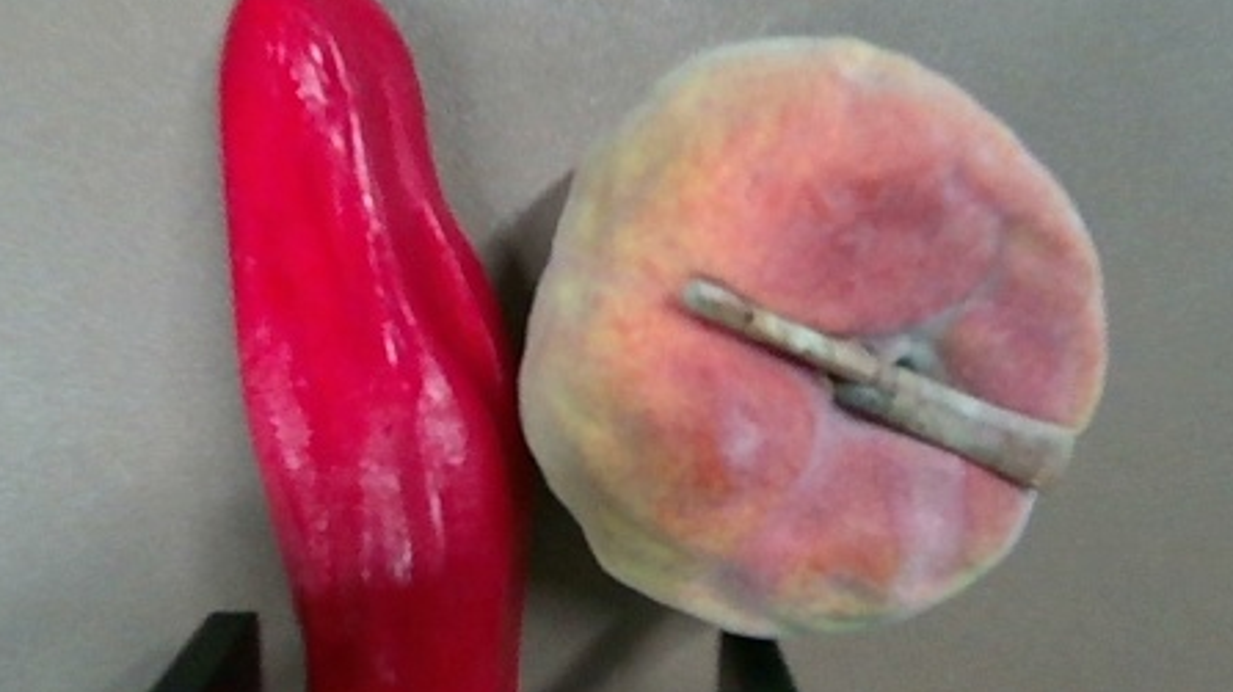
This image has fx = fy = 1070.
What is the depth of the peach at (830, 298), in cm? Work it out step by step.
Real size ≈ 6.9 cm
Edge pixels: (652, 596), (956, 90)
Size in pixels = √((956 − 652)² + (596 − 90)²) = 590 px
Distance from the camera = focal length × real size ÷ size in pixels = 1070 × 6.9 ÷ 590 = 12.5 cm
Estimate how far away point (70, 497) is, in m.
0.170
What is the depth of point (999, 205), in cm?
12.0
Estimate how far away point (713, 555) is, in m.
0.121
